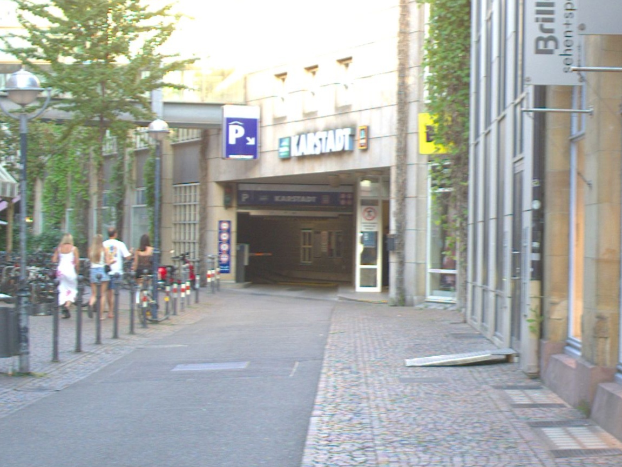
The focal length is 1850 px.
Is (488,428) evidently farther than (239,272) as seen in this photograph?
No

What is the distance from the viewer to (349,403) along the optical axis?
17.0m

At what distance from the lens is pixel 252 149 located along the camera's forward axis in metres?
52.2

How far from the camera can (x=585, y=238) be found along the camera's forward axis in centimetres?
1890

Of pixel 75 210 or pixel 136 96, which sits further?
pixel 75 210

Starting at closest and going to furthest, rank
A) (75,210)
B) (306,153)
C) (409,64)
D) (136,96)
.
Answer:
(136,96), (409,64), (306,153), (75,210)

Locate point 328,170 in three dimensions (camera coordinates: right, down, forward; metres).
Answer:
(0.45, -1.65, 48.74)

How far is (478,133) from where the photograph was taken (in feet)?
109

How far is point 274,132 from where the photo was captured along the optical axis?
172ft

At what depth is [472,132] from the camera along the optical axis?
3336cm

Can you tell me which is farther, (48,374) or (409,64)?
(409,64)

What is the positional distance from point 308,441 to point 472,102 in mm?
20047

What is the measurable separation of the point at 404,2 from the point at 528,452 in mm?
31923

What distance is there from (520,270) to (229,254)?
2696cm

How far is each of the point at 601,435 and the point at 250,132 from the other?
127 ft

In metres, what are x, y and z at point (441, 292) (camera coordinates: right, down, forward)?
(2.97, 1.34, 42.19)

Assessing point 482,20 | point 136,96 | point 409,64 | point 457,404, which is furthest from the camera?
point 409,64

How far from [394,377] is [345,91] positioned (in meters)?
27.9

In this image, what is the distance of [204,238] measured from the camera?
60.5 m

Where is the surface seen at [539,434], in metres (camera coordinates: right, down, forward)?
(1.75, 1.53, 14.08)

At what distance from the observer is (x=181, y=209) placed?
204 ft

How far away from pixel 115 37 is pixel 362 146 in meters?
7.99

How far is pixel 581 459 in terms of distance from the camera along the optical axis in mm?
12518
